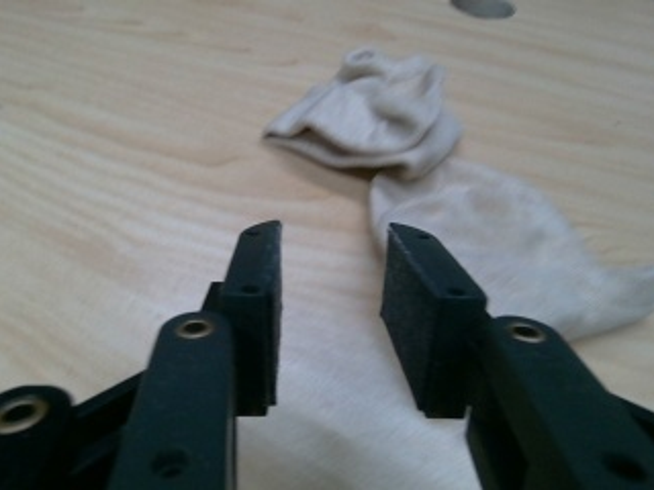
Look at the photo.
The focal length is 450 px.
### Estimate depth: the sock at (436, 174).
Its depth is about 20.2 cm.

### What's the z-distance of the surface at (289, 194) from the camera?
Depth: 19.7 cm.

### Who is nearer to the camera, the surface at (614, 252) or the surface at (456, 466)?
It looks like the surface at (456, 466) is nearer.

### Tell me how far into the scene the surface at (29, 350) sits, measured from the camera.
Approximately 14.0 cm.

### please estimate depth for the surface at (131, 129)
Depth: 21.9 cm.

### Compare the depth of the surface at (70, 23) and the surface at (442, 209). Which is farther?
Farther: the surface at (70, 23)

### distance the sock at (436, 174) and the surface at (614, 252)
It comes to 7.9 cm.

